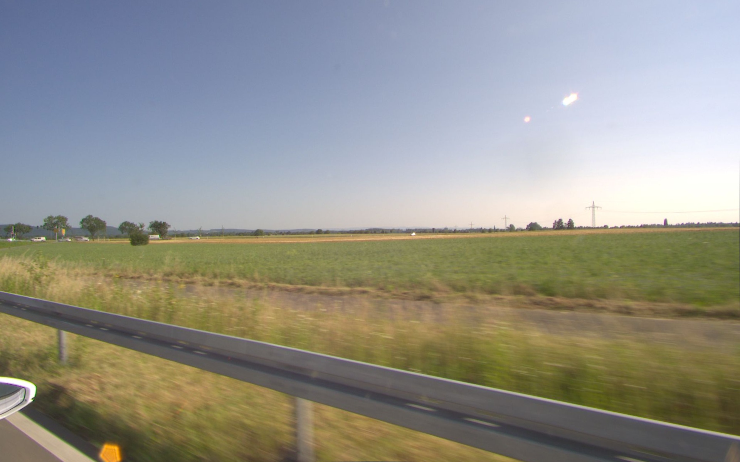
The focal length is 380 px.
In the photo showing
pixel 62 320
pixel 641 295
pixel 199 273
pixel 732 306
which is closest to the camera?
pixel 62 320

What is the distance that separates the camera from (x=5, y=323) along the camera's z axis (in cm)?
685

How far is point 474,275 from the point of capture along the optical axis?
10857 millimetres

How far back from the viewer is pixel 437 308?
862 cm

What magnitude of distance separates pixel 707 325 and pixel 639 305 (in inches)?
47.0

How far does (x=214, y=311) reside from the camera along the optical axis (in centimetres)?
696

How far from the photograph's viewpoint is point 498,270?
1267 cm

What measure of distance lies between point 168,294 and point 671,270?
13416 millimetres

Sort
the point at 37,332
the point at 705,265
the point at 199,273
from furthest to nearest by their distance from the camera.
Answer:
the point at 199,273 → the point at 705,265 → the point at 37,332

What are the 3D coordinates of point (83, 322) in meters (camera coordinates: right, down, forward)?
(-3.23, 0.91, 4.26)

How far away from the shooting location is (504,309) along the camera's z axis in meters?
8.30

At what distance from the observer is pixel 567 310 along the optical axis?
313 inches

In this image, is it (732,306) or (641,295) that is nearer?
(732,306)

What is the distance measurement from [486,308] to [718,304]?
14.2 ft

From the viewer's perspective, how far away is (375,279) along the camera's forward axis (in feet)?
39.3

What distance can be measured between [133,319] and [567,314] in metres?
8.29

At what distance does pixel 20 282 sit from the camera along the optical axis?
9972 millimetres

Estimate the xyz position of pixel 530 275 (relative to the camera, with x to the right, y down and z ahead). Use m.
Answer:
(4.70, 1.06, 11.10)

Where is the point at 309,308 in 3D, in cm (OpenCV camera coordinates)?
(-142, 159, 881)

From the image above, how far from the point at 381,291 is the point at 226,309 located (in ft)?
16.8

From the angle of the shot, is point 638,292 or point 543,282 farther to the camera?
point 543,282

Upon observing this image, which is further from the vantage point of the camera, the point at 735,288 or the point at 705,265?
the point at 705,265

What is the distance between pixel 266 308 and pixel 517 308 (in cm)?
532
